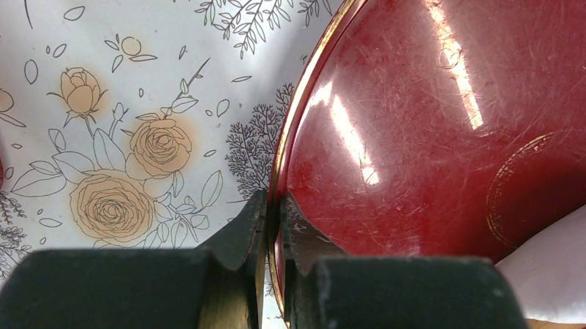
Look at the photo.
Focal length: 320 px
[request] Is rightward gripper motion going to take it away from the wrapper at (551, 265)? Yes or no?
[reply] no
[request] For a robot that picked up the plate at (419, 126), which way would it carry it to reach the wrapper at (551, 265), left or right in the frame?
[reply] right
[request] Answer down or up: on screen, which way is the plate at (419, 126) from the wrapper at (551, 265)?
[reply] up
